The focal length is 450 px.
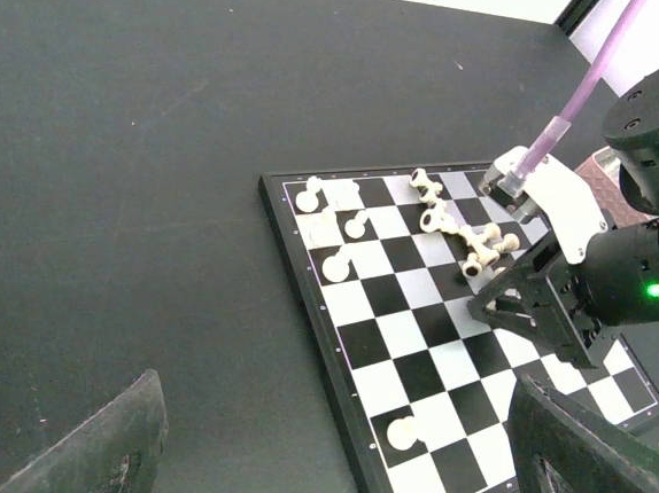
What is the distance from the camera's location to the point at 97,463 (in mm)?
71

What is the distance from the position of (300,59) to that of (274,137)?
0.13 m

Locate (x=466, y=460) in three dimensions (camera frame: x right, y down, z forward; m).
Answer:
(0.089, 0.139, 0.288)

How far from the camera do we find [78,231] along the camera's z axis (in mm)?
305

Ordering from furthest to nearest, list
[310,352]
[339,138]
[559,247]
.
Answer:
[339,138] > [310,352] > [559,247]

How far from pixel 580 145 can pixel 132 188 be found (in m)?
0.55

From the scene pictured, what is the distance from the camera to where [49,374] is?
0.26 metres

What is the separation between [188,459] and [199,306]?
9.4 cm

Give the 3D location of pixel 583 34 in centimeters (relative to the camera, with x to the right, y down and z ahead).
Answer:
(46.3, -38.6, 80.6)

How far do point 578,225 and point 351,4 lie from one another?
466 millimetres

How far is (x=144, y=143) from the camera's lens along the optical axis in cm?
36.1

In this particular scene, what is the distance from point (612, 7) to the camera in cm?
75.7

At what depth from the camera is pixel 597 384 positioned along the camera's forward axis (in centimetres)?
35.6

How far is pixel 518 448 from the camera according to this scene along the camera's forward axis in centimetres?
8.9

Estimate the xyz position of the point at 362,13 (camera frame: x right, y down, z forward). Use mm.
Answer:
(43, -305, 585)

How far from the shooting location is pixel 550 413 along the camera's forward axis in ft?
0.25

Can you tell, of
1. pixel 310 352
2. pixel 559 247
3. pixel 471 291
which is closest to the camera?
pixel 559 247

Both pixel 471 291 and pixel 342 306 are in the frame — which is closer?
pixel 342 306

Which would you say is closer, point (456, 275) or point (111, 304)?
point (111, 304)

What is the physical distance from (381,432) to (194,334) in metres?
0.14

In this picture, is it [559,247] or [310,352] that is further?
[310,352]

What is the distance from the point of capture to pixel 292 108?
0.44 m

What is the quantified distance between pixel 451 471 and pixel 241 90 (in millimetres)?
366
